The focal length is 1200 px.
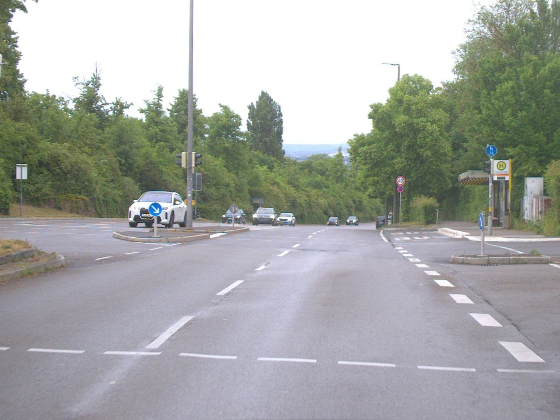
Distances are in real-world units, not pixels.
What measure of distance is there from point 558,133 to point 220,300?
40.0 meters

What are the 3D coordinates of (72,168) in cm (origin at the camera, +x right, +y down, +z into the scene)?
(-1297, -257, 7511)

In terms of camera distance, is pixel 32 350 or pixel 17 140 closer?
pixel 32 350

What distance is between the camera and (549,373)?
36.3ft

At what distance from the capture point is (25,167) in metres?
73.3

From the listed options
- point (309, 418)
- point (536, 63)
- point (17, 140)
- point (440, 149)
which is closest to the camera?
point (309, 418)

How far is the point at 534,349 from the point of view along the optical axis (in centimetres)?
1279

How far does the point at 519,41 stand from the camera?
5804 cm

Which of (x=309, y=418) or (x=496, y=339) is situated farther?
(x=496, y=339)

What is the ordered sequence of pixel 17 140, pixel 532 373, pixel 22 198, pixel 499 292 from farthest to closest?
pixel 17 140 > pixel 22 198 > pixel 499 292 > pixel 532 373

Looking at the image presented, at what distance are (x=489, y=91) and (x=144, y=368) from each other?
1977 inches

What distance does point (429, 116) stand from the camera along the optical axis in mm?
79820

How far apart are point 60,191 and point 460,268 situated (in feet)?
166

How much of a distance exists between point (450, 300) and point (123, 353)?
8.13m

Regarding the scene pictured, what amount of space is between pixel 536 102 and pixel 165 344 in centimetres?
4420

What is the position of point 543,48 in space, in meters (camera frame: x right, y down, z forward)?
(12.50, -7.64, 56.79)

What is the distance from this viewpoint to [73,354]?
457 inches

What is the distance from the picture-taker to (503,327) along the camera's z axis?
15.0m

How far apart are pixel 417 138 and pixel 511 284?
5823cm

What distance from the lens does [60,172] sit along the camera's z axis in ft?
244

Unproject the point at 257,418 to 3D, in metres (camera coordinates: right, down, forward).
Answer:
(-0.16, 1.44, 8.35)

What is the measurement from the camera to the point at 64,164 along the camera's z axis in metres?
75.0

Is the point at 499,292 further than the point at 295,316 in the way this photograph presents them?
Yes
